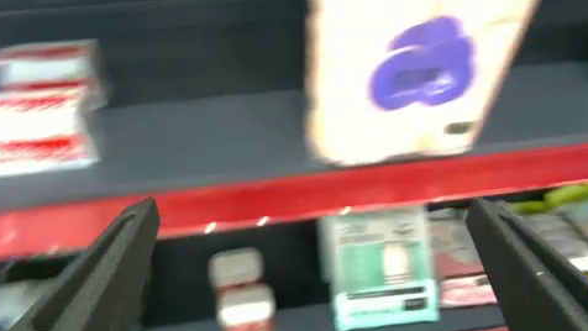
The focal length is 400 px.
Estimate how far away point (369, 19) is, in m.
0.26
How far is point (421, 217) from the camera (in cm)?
66.5
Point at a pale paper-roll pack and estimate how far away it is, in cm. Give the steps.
Location: (410, 56)
Edges: (306, 82), (500, 82)
Size in pixels = 500 - 306 = 194 px
True size ≈ 14.9 cm
Depth = focal length * true size / size in pixels = 400 * 14.9 / 194 = 30.7 cm
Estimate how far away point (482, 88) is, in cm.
30.9
